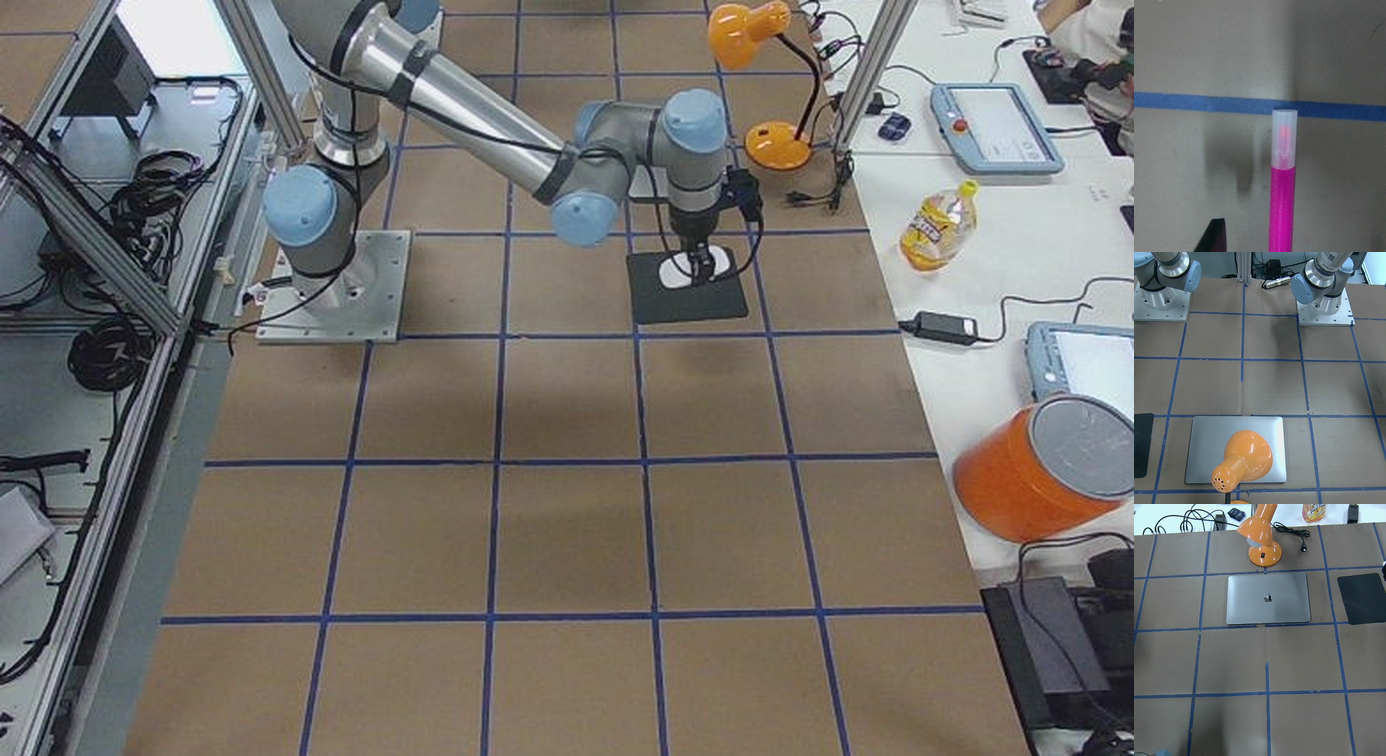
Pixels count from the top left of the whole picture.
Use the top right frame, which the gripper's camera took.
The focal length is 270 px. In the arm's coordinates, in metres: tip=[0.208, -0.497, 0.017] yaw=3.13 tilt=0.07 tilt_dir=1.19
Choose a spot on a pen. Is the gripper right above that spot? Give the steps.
Pen: at (1283, 218)
Spot straight below the gripper: (1303, 203)
Error right in the picture ~ -0.013 m
Error up in the picture ~ 0.000 m
Picture right, in the arm's axes = (cos(yaw), sin(yaw)) = (cos(3.13), sin(3.13)) = (-1.000, 0.012)
Picture up, in the arm's axes = (-sin(yaw), cos(yaw)) = (-0.012, -1.000)
Move = error right * picture right + error up * picture up = -0.013 * (-1.000, 0.012) + 0.000 * (-0.012, -1.000) = (0.013, 0.000) m
Goal = tip + move = (0.208, -0.497) + (0.013, 0.000) = (0.221, -0.497) m
Distance to move = sqrt(0.013**2 + 0.000**2) = 0.013 m
Lined up (within 0.02 m)? 0.013 < 0.02, so yes
